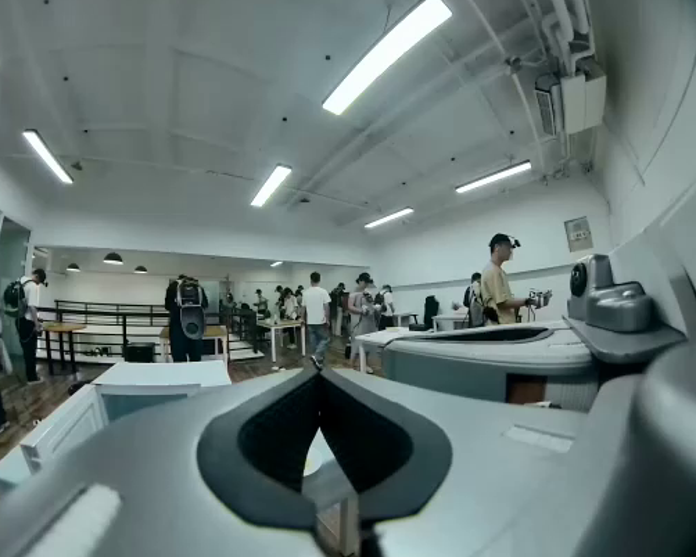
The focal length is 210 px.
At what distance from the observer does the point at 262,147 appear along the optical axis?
109.88 inches

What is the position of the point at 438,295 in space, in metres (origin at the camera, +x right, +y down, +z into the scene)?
(2.273, 0.444, 5.107)

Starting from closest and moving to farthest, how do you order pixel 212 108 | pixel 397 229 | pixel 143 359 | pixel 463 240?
pixel 212 108 < pixel 143 359 < pixel 463 240 < pixel 397 229

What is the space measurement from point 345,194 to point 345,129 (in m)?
1.780

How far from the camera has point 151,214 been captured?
2.841 meters

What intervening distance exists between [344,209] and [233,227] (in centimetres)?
271.0

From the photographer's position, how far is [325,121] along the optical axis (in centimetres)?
243.2

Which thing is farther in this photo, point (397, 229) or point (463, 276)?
point (397, 229)

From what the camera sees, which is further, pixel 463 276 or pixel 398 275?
pixel 398 275

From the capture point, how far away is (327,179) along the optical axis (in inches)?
139.70

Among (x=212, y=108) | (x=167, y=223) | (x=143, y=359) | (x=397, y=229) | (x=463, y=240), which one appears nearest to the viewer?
(x=212, y=108)

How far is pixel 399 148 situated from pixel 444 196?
2027mm

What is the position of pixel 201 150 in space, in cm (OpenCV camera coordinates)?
(-236.0, -211.6, 255.2)

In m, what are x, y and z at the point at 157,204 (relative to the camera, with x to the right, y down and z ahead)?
(-3.664, -1.417, 2.903)

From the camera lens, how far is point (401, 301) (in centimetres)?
591.8

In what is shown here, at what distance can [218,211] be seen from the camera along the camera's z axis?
3.732 metres

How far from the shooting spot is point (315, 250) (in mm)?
5270

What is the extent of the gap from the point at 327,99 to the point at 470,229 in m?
4.224

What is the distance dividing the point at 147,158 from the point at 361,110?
3.680 meters

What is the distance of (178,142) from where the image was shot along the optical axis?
7.365 feet

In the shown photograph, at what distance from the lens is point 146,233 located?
2.785 meters

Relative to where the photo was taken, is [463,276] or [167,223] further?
[463,276]

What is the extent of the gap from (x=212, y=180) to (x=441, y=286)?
567.2 cm
